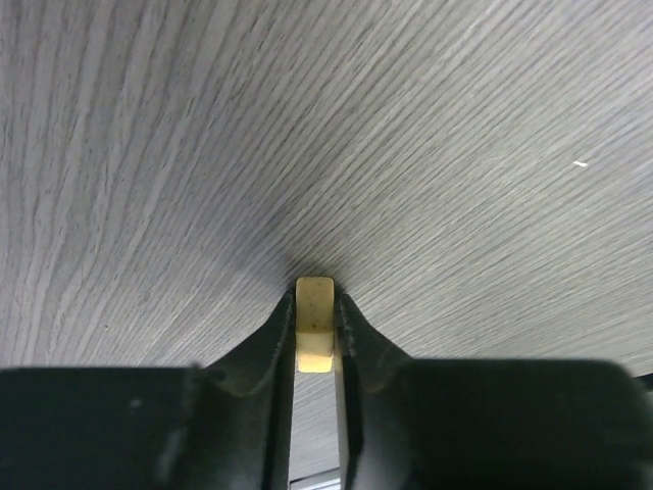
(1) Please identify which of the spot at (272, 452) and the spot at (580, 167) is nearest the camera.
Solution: the spot at (272, 452)
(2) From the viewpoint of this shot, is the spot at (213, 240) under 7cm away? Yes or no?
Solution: no
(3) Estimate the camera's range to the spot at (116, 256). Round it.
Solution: 13cm
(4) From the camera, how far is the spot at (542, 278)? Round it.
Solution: 14cm
